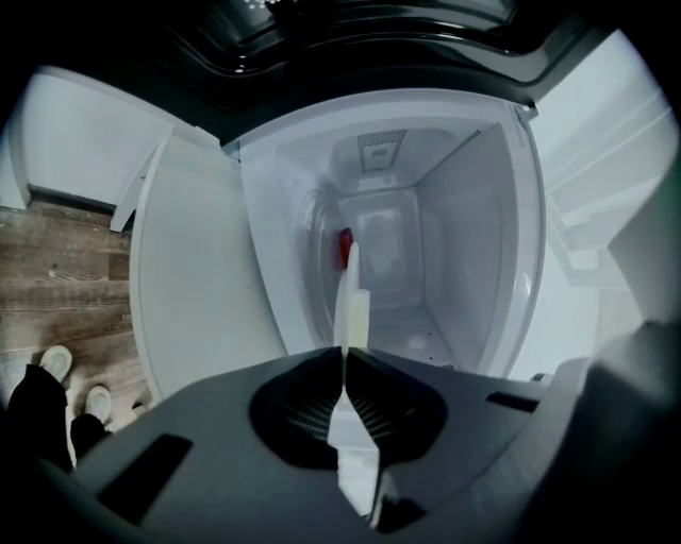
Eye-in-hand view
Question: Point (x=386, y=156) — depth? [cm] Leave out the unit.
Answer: 17.7

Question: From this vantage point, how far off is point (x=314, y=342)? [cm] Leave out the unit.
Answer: 12.5

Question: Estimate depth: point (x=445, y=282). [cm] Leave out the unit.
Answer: 22.4

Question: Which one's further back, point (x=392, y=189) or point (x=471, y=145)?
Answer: point (x=392, y=189)

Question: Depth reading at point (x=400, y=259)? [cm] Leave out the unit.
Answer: 31.5

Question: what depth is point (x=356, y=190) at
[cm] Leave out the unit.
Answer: 28.0

